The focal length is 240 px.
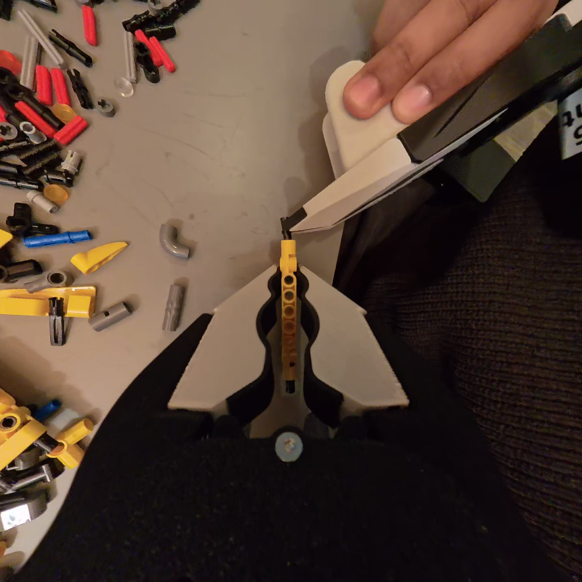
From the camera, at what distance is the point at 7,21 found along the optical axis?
0.110 meters

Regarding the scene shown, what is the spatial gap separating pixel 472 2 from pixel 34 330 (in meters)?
0.227

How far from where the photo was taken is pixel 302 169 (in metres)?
0.163

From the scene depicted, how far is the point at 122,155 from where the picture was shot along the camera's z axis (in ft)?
0.413

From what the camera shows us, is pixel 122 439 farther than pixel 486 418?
No

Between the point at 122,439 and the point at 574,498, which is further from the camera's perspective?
the point at 574,498

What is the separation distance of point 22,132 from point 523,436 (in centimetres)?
29.0

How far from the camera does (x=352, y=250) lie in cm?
26.4

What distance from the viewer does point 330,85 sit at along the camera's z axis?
115mm

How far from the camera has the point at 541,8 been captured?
0.287ft

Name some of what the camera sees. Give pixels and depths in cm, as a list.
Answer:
- small black pin (285, 228): 13.4 cm
- grey table (220, 125): 14.4 cm
- blue axle (56, 238): 11.1 cm
- partly built yellow assembly (28, 440): 9.8 cm
- grey elbow (173, 241): 12.8 cm
- yellow panel (43, 302): 10.9 cm

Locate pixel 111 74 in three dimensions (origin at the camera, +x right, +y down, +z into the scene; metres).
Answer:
(-0.092, -0.110, 0.125)

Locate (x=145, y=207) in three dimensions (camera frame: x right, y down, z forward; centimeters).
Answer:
(-7.7, -4.4, 13.0)

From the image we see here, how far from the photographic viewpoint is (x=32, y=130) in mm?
106

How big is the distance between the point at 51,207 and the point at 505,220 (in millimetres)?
270

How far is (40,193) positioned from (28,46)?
6.5cm

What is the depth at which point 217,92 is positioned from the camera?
0.471 feet

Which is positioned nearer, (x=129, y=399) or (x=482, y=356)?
(x=129, y=399)
